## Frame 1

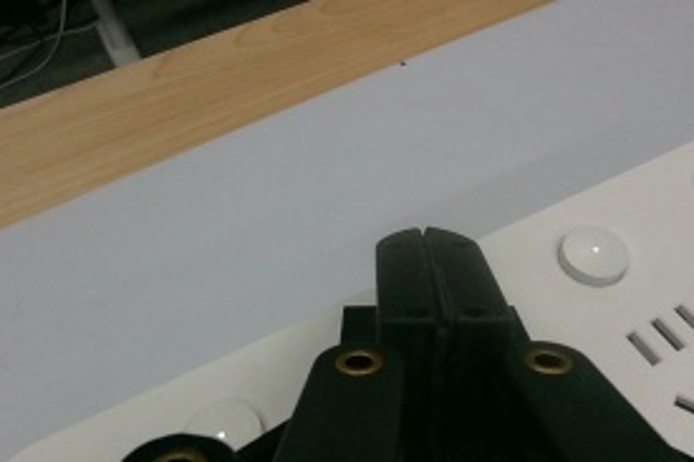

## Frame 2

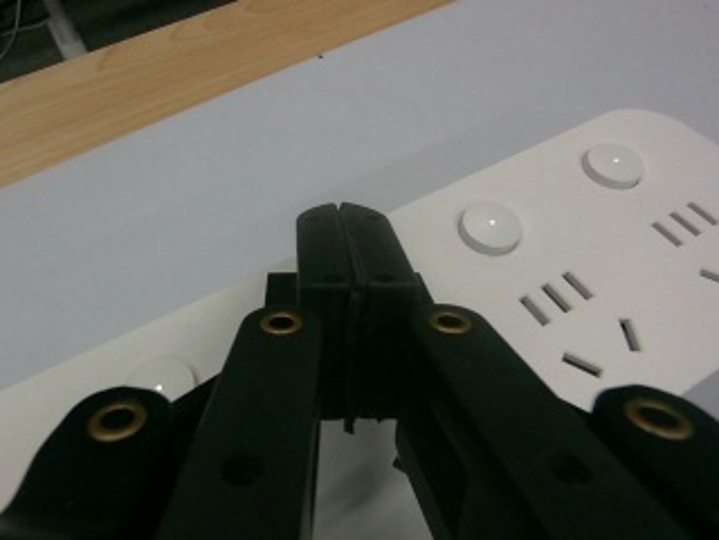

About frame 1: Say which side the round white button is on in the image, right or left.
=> right
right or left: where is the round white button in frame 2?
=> right
